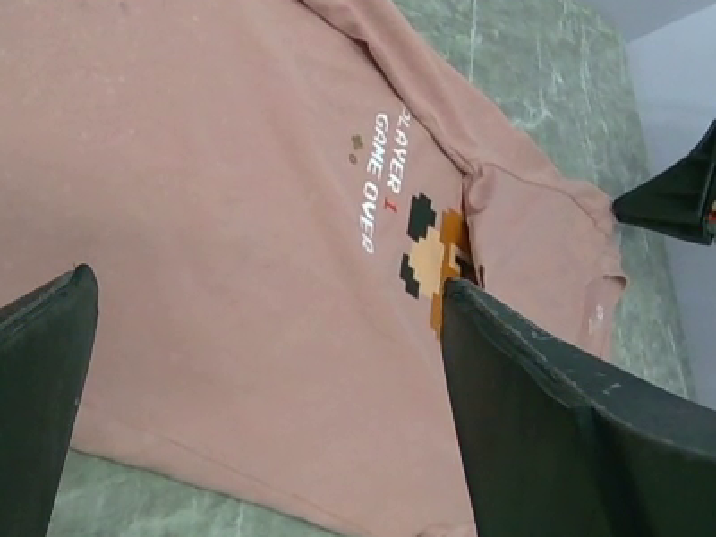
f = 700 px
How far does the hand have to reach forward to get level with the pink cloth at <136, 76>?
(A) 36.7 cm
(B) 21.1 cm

B

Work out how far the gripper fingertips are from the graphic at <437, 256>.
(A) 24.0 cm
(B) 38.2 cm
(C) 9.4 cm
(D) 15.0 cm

B

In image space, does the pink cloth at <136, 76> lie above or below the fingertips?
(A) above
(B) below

A

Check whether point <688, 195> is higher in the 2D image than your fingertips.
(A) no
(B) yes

B

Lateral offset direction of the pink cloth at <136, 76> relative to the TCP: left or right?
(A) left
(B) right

A

